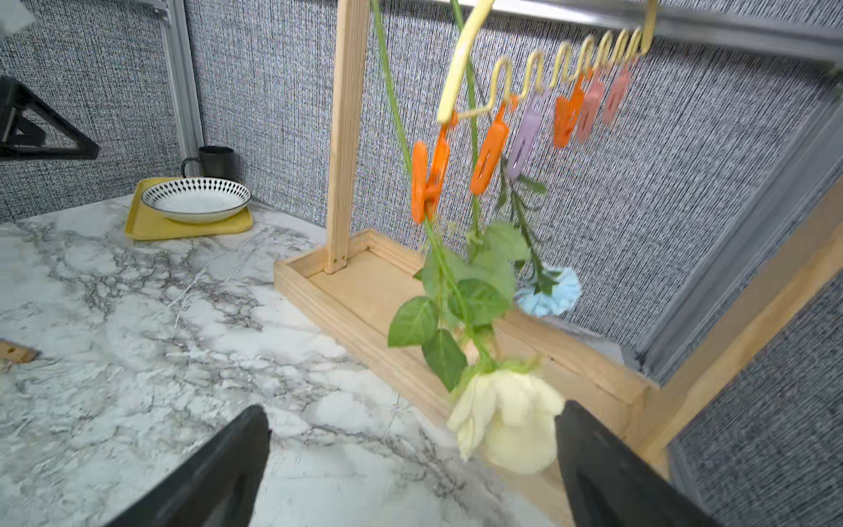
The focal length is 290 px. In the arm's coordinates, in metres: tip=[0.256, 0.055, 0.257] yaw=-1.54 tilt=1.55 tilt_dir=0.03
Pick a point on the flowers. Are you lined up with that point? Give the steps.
Flowers: at (478, 301)
Where the gripper would land if lowered straight down: below the image
Offset right in the image ~ 0.061 m
Offset up in the image ~ 0.139 m
Image right, in the arm's axes = (cos(yaw), sin(yaw)) = (cos(-1.54), sin(-1.54)) = (0.031, -1.000)
Image up, in the arm's axes = (-sin(yaw), cos(yaw)) = (1.000, 0.031)
Move = offset right * image right + offset up * image up = 0.061 * (0.031, -1.000) + 0.139 * (1.000, 0.031) = (0.141, -0.057) m
Target = tip + move = (0.256, 0.055) + (0.141, -0.057) = (0.397, -0.002) m
Distance to move = sqrt(0.141**2 + (-0.057)**2) = 0.152 m
Lined up (within 0.02 m)? 0.152 >= 0.02, so no
